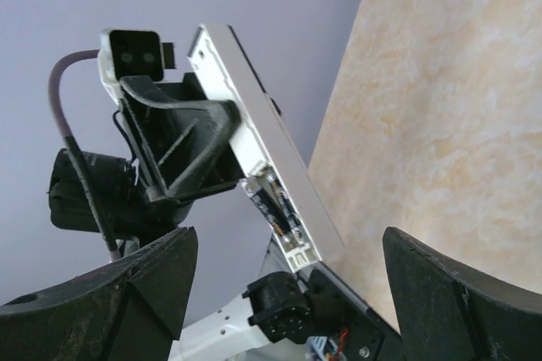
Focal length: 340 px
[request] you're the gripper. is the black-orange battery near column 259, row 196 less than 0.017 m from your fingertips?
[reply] no
